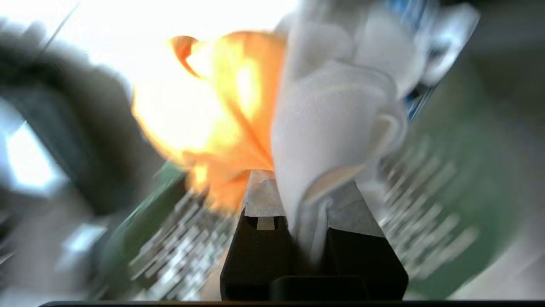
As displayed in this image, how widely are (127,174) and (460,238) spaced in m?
0.62

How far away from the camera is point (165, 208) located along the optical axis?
0.56 m

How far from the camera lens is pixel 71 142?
0.36 meters

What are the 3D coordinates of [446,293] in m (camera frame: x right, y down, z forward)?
(0.278, 0.224, 0.435)

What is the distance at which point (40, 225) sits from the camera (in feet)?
1.09

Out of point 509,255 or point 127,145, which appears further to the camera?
point 127,145

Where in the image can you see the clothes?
[323, 127]

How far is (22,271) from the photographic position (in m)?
0.34

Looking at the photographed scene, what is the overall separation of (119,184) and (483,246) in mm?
641

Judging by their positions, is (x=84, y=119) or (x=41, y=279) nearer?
(x=41, y=279)

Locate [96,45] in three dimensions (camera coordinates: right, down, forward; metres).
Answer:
(-0.306, -0.186, 0.476)

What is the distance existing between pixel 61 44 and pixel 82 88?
77 mm

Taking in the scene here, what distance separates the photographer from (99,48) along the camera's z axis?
1.568 feet

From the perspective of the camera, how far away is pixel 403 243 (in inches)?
19.07

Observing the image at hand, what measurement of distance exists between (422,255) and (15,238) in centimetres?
60.1

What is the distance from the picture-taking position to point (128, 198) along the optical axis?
55.6 cm

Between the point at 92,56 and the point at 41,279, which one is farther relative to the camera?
the point at 92,56

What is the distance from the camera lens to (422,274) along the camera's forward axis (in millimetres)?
474
